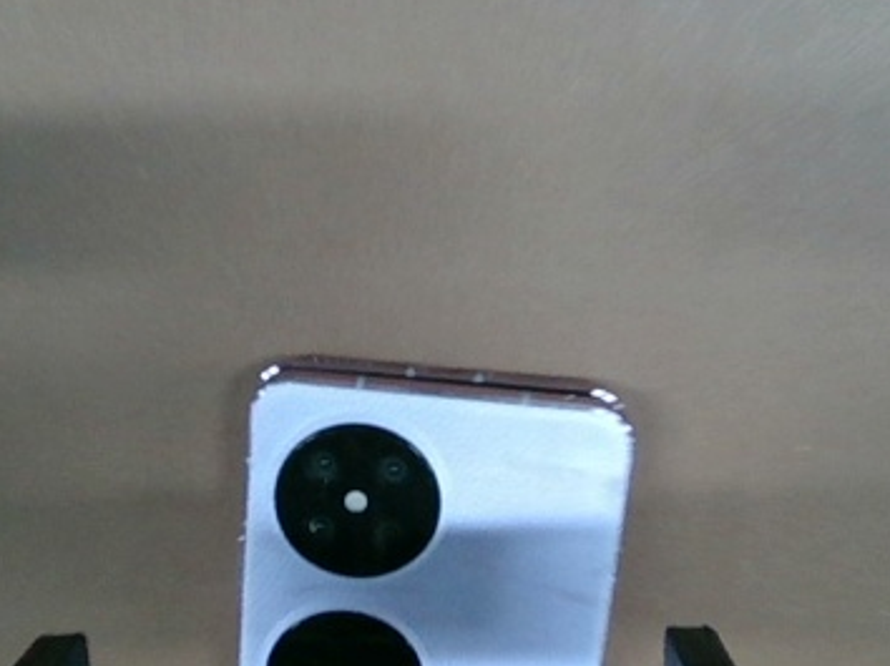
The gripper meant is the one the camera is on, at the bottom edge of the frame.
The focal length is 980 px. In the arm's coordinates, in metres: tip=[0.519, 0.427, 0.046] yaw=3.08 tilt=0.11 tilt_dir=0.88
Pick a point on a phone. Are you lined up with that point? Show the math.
Phone: at (433, 508)
Going straight down, the gripper lands at: (395, 575)
Error right in the image ~ 0.007 m
Error up in the image ~ 0.013 m
Image right, in the arm's axes = (cos(yaw), sin(yaw)) = (cos(3.08), sin(3.08)) = (-0.998, 0.062)
Image up, in the arm's axes = (-sin(yaw), cos(yaw)) = (-0.062, -0.998)
Move = error right * image right + error up * image up = 0.007 * (-0.998, 0.062) + 0.013 * (-0.062, -0.998) = (-0.008, -0.013) m
Goal = tip + move = (0.519, 0.427) + (-0.008, -0.013) = (0.511, 0.414) m
Length of the move = sqrt((-0.008)**2 + (-0.013)**2) = 0.015 m
Lined up (within 0.02 m)? 0.015 < 0.02, so yes
